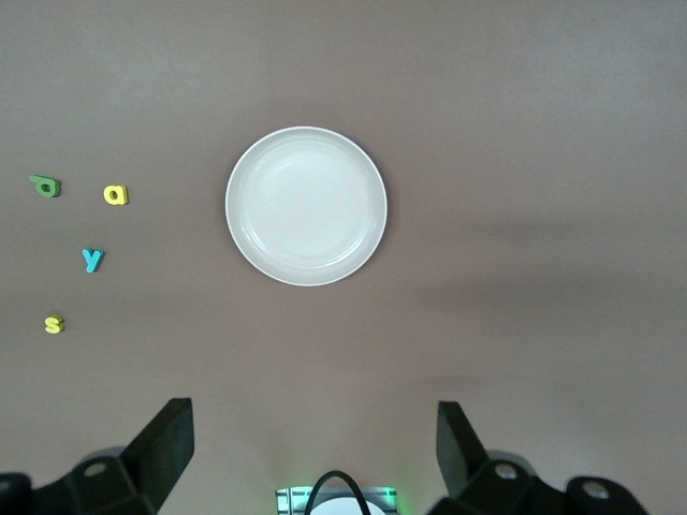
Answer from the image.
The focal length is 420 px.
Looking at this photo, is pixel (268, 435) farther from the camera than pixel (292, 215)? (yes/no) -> Yes
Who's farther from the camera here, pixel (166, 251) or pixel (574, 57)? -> pixel (166, 251)
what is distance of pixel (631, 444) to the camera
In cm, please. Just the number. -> 64
